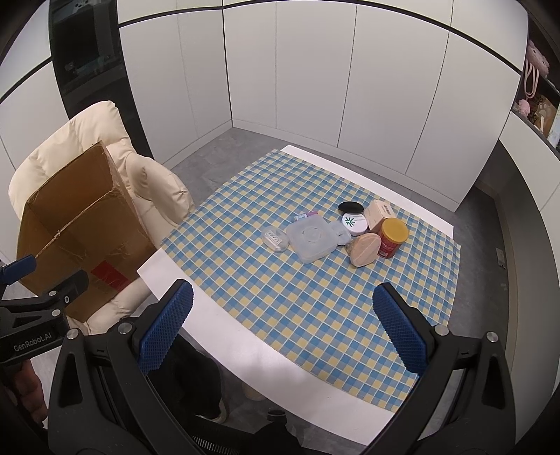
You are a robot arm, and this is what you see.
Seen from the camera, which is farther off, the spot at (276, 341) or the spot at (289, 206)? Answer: The spot at (289, 206).
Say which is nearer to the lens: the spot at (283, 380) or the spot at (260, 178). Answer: The spot at (283, 380).
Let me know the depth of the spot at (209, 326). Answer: 30.9 centimeters.
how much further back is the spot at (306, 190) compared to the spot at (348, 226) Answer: 8.7 centimeters.
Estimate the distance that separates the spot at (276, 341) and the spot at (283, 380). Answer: 6.6 centimeters.
